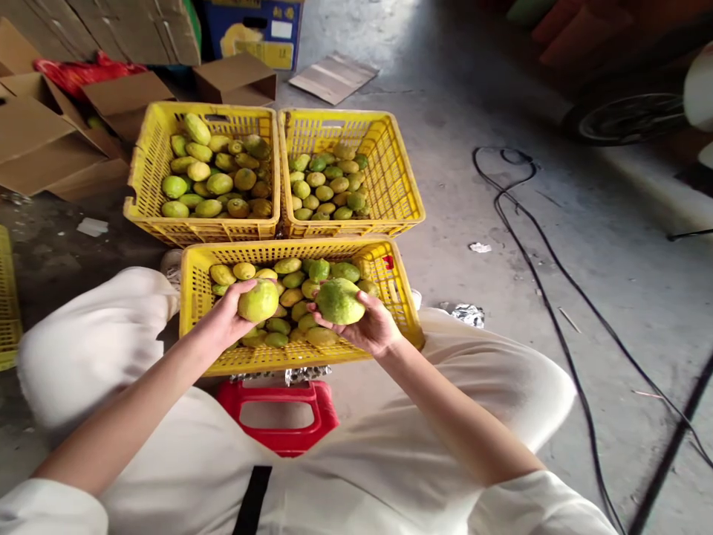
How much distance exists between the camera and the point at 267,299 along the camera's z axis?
26.3 centimetres

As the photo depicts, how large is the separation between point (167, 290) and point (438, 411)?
575 mm

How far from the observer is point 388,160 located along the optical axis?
2.472ft

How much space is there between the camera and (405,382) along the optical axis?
1.004 ft

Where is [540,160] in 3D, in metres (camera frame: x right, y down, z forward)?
(0.785, -0.636, 1.315)

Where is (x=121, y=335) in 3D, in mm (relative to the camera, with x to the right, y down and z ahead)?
(-291, 115, 222)

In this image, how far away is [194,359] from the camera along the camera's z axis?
222 mm

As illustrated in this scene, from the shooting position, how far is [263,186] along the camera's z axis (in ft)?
2.139

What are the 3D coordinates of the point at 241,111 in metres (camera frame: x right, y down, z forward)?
(-0.313, -0.570, 0.576)

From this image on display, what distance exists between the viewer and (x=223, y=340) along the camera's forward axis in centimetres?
24.5

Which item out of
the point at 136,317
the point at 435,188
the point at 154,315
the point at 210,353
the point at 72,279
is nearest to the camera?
the point at 210,353

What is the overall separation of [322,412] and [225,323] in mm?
439

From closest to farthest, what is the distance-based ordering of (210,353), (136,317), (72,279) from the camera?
1. (210,353)
2. (136,317)
3. (72,279)

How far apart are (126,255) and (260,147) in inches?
24.39

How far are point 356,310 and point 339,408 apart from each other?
1.902 feet

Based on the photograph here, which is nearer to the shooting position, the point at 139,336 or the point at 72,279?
the point at 139,336

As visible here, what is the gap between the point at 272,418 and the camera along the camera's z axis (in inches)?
23.28

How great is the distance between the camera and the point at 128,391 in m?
0.188

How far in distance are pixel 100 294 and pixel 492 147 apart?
159.6 cm

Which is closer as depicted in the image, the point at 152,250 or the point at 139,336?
the point at 139,336

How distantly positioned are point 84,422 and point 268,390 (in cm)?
45.7

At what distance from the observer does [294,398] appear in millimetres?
537

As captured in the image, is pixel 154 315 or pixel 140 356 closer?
pixel 140 356
